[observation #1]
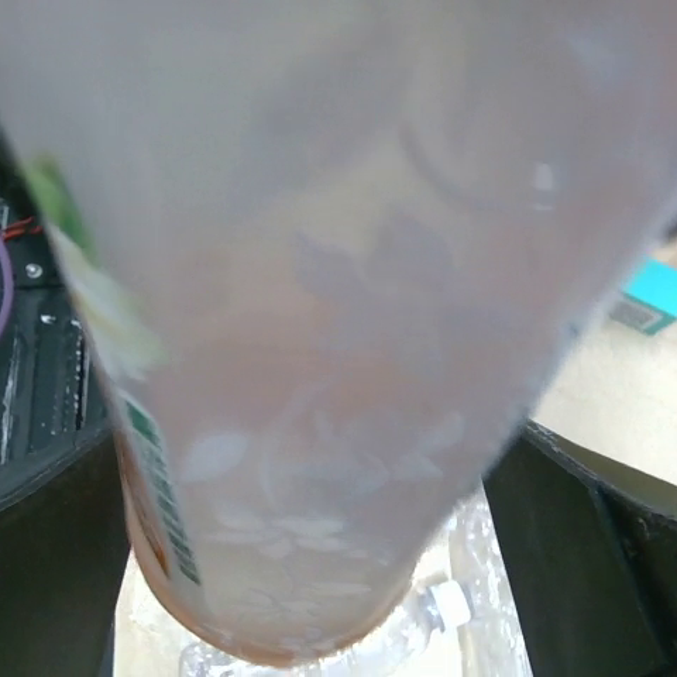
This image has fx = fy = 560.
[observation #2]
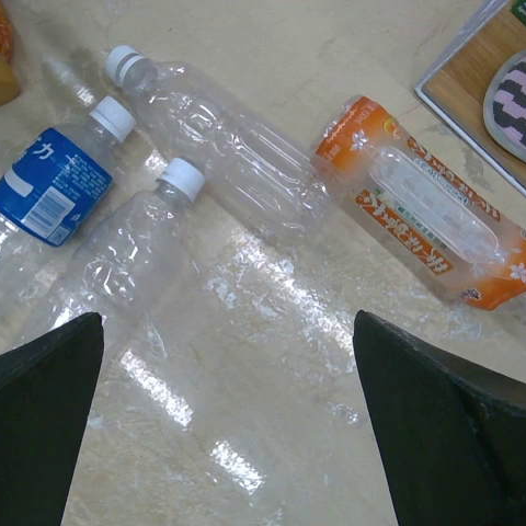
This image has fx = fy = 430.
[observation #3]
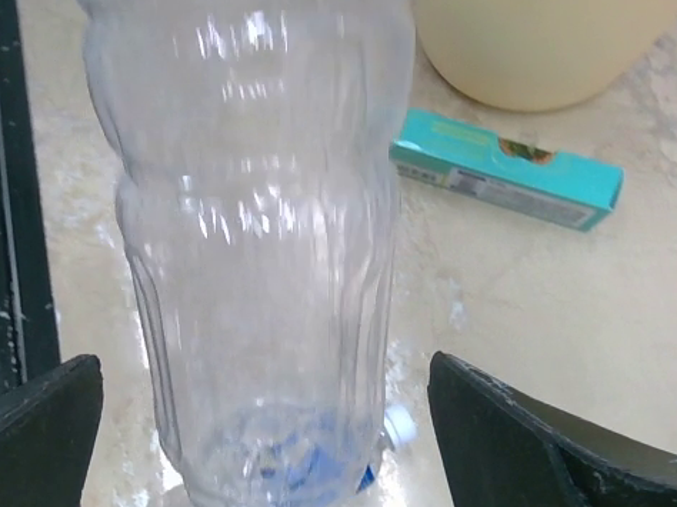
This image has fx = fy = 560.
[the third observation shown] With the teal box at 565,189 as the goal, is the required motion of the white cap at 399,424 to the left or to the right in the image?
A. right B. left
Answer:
A. right
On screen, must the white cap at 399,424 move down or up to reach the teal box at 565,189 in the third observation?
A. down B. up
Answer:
B. up
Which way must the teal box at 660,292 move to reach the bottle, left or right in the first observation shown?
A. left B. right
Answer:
A. left
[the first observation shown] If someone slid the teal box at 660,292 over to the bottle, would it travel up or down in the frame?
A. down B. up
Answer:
A. down
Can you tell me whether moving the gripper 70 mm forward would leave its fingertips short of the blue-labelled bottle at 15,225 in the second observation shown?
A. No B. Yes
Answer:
B. Yes
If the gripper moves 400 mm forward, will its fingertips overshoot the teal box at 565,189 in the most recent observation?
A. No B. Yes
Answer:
B. Yes
